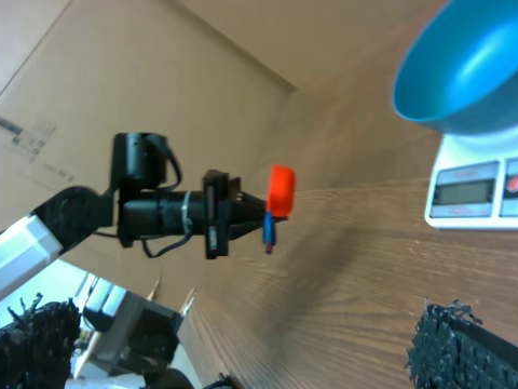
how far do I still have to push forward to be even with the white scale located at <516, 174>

21.2 cm

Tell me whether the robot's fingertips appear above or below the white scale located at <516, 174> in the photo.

below

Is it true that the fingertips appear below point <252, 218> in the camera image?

yes

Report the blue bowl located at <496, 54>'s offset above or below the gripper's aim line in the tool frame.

5.2 cm up

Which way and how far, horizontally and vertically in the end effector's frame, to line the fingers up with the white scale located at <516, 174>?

23.0 cm right, 4.0 cm down

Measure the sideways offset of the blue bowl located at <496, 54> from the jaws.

25.1 cm right

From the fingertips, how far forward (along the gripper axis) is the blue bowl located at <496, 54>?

31.4 cm

